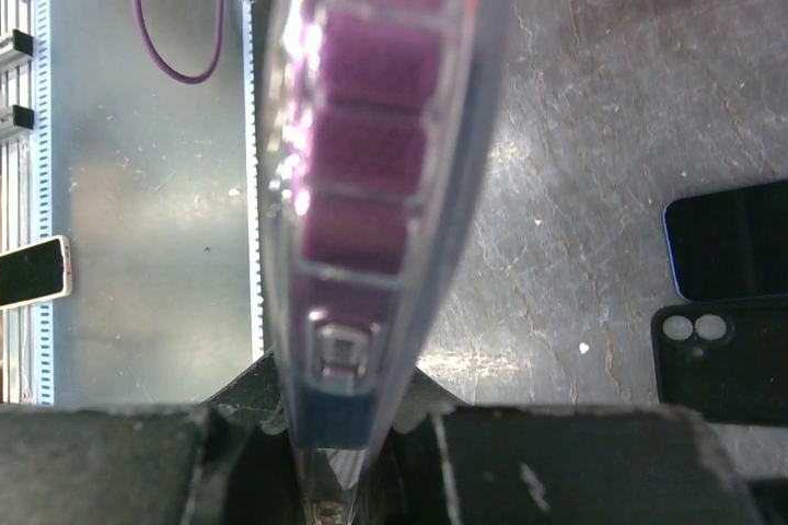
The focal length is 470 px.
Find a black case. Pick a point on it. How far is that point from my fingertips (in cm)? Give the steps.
Where the fingertips would meet: at (334, 319), depth ≈ 14.9 cm
Black case: at (737, 382), depth ≈ 29.8 cm
Forward = object depth - fingertip depth = 29.8 - 14.9 = 14.9 cm
Right of the fingertips ≈ 25.5 cm
Down from the fingertips ≈ 5.8 cm
Distance = √(forward² + right² + down²) = √(14.9² + 25.5² + 5.8²) = 30.1 cm
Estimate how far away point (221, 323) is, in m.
0.50
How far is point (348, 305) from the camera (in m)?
0.07
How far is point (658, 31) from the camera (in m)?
0.33
